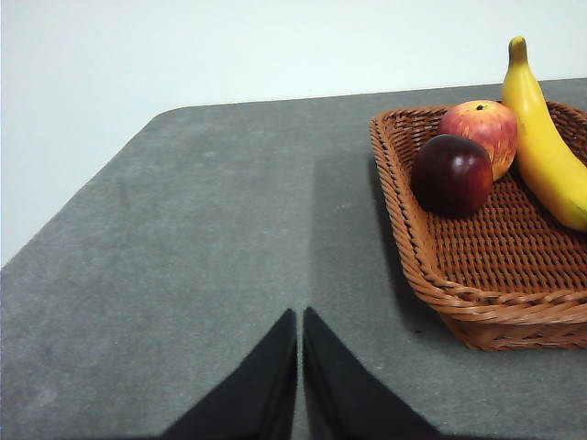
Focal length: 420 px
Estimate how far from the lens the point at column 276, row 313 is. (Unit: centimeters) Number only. 29.2
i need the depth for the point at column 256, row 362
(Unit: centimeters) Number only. 9.0
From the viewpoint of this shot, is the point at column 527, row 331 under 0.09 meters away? no
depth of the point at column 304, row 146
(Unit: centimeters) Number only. 53.5
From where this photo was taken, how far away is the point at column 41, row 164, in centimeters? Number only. 78.1
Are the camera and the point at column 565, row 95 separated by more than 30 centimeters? yes
